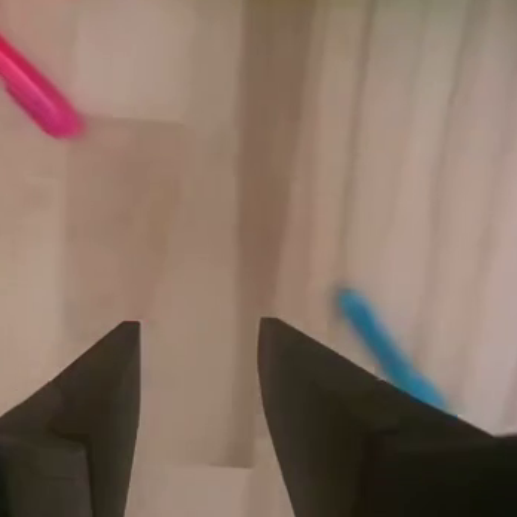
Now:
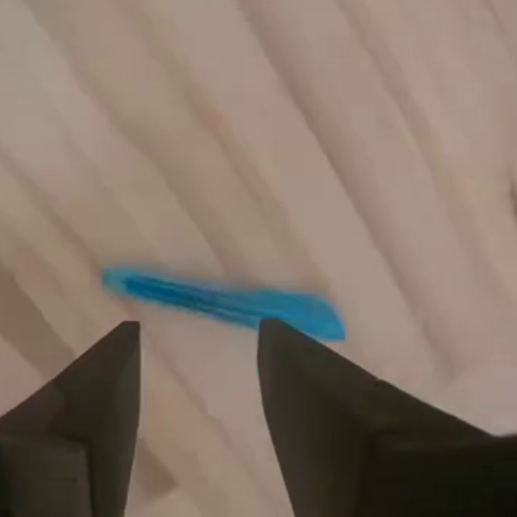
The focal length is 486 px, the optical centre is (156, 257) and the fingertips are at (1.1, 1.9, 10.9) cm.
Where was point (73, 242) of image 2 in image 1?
[340, 246]
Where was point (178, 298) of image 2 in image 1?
[371, 340]
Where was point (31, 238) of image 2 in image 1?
[318, 216]
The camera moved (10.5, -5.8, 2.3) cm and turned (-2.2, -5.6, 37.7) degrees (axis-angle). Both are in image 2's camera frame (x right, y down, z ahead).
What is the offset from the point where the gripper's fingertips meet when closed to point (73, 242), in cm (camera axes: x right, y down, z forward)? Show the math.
In image 1: (340, 246)
Lens distortion: small
Without the rotation = (340, 246) rotated by (2.2, 5.6, -37.7) degrees = (340, 97)
Parallax in x = 340 − 73 = 267 px
Pixels from centre = 340 − 156 = 184 px
Depth = (focal length × move right − pixels from centre × move ahead) / parallax = (486 × 10.5 − 184 × 2.3) / 267 = (5103 − 423.2) / 267 = 4679.8 / 267 = 17.5 cm
Right of the camera = (x − centre x) × depth / focal length = (73 − 156) × 17.5 / 486 = -3.0 cm
Down from the camera = (y − centre y) × depth / focal length = (242 − 257) × 17.5 / 486 = -0.5 cm
Offset = (right, down, depth) − fingertips = (-3.0, -0.5, 17.5) − (1.1, 1.9, 10.9) = (-4.1, -2.4, 6.6) cm
Is that point where the fingertips would close? no
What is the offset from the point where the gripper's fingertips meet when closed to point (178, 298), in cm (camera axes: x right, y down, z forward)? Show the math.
In image 1: (371, 340)
Lens distortion: small
Without the rotation = (371, 340) rotated by (2.2, 5.6, -37.7) degrees = (428, 154)
Parallax in x = 428 − 178 = 250 px
Pixels from centre = 428 − 156 = 272 px
Depth = (focal length × move right − pixels from centre × move ahead) / parallax = (486 × 10.5 − 272 × 2.3) / 250 = (5103 − 625.6) / 250 = 4477.4 / 250 = 17.9 cm
Right of the camera = (x − centre x) × depth / focal length = (178 − 156) × 17.9 / 486 = 0.8 cm
Down from the camera = (y − centre y) × depth / focal length = (298 − 257) × 17.9 / 486 = 1.5 cm
Offset = (right, down, depth) − fingertips = (0.8, 1.5, 17.9) − (1.1, 1.9, 10.9) = (-0.3, -0.4, 7.0) cm
Is that point where the fingertips would close? no
